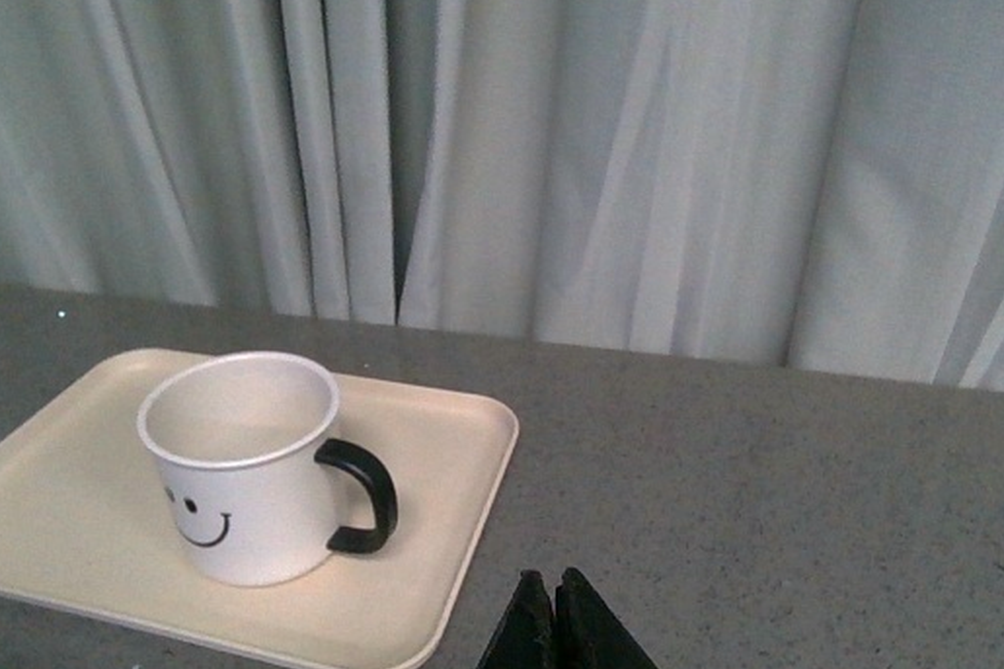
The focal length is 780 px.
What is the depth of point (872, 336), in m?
0.52
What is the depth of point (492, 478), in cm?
45.9
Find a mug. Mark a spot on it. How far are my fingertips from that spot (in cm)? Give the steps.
Where the fingertips would meet: pixel (551, 593), depth ≈ 10.0 cm
Mug: pixel (236, 430), depth ≈ 40.4 cm
Ahead = object depth - fingertip depth = 40.4 - 10.0 = 30.4 cm
Right of the fingertips ≈ -14.0 cm
Down from the fingertips ≈ -1.7 cm
Total distance = sqrt(ahead^2 + right^2 + down^2) = sqrt(30.4^2 + (-14.0)^2 + (-1.7)^2) = 33.5 cm
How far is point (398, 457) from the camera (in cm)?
47.8
